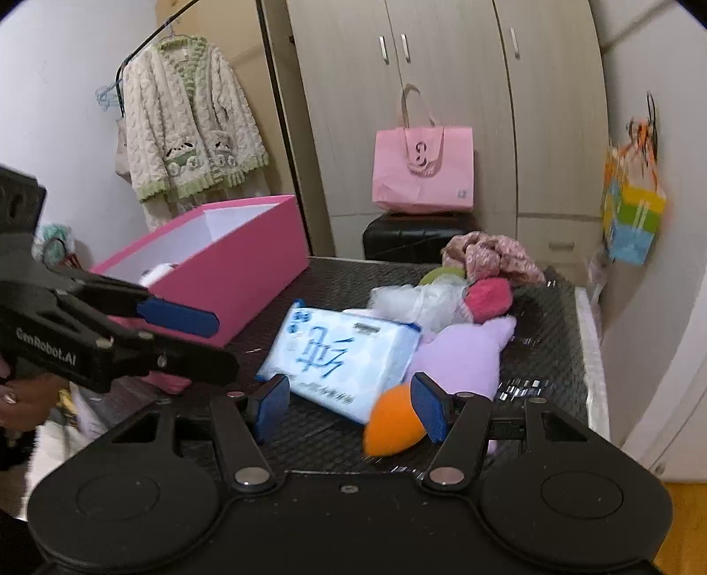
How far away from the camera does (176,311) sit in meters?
0.206

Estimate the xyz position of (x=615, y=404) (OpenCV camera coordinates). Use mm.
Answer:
(802, 295, 715)

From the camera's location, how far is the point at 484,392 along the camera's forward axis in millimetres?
202

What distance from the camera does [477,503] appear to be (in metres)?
0.048

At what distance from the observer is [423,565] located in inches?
1.41

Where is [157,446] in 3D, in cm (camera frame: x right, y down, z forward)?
(-4.3, 3.1, 6.0)

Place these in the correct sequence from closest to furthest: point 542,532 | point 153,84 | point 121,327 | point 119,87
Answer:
point 542,532 → point 121,327 → point 153,84 → point 119,87

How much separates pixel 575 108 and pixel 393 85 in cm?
61.0

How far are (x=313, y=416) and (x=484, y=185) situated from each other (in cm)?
100.8

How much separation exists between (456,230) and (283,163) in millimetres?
820

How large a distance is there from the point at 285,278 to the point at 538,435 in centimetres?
40.8

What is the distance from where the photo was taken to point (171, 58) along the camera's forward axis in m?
0.823

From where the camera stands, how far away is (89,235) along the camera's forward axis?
47.71 inches

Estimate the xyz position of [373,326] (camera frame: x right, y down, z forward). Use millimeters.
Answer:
(19, 15, 251)

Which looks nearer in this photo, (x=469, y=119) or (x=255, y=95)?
(x=469, y=119)

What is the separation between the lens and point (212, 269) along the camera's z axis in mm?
326

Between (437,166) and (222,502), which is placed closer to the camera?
(222,502)

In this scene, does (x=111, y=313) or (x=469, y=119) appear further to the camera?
(x=469, y=119)

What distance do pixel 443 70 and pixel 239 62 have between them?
871mm

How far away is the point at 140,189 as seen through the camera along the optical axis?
2.948ft

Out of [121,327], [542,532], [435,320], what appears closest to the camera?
[542,532]

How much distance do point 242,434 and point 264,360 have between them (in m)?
0.253

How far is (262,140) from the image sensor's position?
3.856 feet
